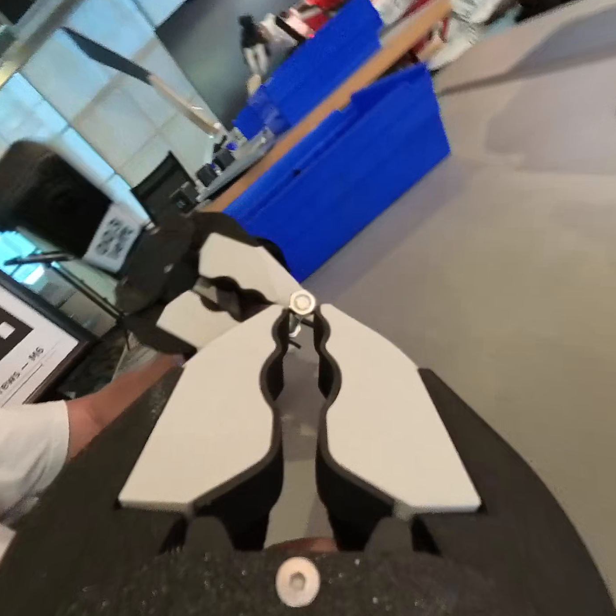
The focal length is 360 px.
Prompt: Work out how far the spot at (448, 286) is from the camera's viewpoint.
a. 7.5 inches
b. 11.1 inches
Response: b

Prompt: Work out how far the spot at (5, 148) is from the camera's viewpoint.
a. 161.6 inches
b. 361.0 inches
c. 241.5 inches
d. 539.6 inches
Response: a

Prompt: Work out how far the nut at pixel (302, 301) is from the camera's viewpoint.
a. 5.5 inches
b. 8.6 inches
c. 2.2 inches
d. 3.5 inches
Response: a

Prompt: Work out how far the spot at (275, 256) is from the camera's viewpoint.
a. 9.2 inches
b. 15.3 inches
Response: a

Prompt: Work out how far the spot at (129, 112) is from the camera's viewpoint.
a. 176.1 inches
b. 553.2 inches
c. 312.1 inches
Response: a

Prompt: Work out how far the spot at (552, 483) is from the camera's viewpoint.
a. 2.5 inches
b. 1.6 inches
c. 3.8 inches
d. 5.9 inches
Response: d

